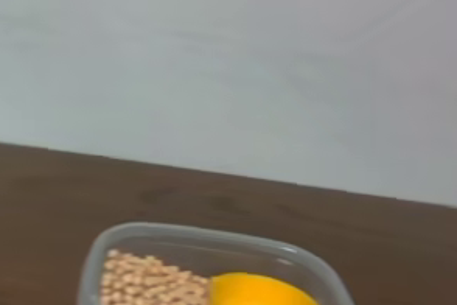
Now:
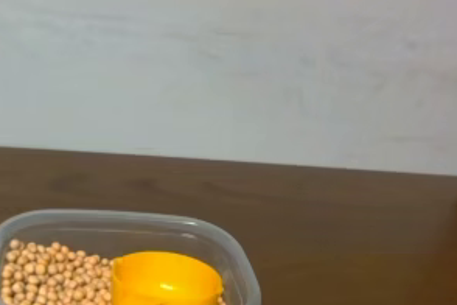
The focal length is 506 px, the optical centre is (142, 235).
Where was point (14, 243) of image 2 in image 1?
[113, 253]
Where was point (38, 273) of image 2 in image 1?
[135, 284]
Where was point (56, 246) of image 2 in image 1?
[151, 259]
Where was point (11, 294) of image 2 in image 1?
[111, 303]
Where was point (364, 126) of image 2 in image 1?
out of view
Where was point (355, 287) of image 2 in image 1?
out of view
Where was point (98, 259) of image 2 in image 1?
[190, 275]
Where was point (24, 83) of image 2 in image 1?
[116, 95]
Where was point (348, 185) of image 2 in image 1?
[436, 222]
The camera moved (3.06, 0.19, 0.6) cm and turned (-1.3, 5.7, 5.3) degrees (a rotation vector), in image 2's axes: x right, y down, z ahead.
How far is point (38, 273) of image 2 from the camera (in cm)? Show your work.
Match in image 1: (135, 284)
Lens distortion: small
With the camera's turn undone = (135, 284) rotated by (1.3, -5.7, -5.3) degrees = (89, 275)
Disparity in x = 89 - 38 = 51 px
Pixels from centre = 89 - 142 = -53 px
Depth = (focal length · move right - pixels from centre · move ahead) / disparity = (506 · 3.06 - (-53) · 0.6) / 51 = (1548.36 - (-31.8)) / 51 = 1580.16 / 51 = 31.0 cm
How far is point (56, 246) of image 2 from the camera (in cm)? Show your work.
Match in image 1: (151, 259)
Lens distortion: small
With the camera's turn undone = (151, 259) rotated by (1.3, -5.7, -5.3) degrees = (102, 249)
Disparity in x = 102 - 56 = 46 px
Pixels from centre = 102 - 142 = -40 px
Depth = (focal length · move right - pixels from centre · move ahead) / disparity = (506 · 3.06 - (-40) · 0.6) / 46 = (1548.36 - (-24)) / 46 = 1572.36 / 46 = 34.2 cm
